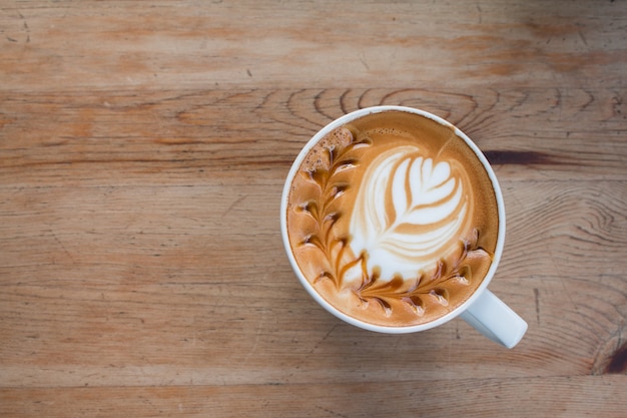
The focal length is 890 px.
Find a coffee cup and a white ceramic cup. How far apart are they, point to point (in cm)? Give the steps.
Coffee cup: pixel (399, 225), depth ~ 38.6 cm
White ceramic cup: pixel (475, 305), depth ~ 38.2 cm
Gap in the image plane ~ 4.7 cm
Depth gap = 38.6 - 38.2 = 0.4 cm
Total distance = sqrt(gap in the image plane**2 + depth gap**2) = sqrt(4.7**2 + 0.4**2) = 4.7 cm
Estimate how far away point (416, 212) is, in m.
0.386
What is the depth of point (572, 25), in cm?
43.4
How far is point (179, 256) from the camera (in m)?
0.427
